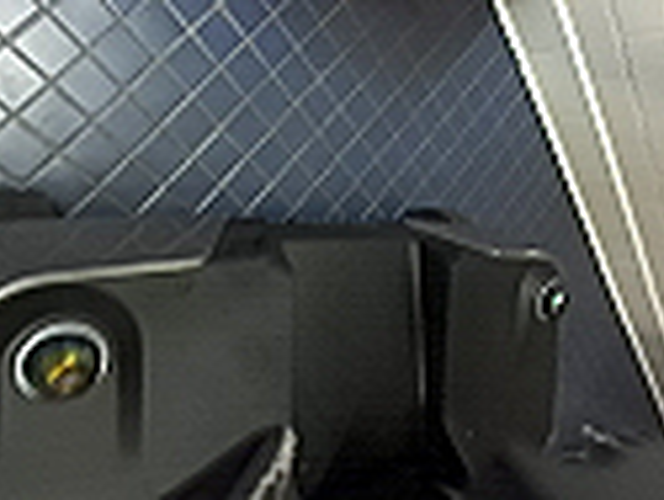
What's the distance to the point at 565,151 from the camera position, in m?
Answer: 1.014 m
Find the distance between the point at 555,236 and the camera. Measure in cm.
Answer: 109.6 cm
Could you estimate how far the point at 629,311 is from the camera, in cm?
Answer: 135.2 cm
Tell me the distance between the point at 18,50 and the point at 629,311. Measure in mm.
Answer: 1509 mm
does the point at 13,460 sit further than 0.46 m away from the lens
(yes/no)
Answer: no
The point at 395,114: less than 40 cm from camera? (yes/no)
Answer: no
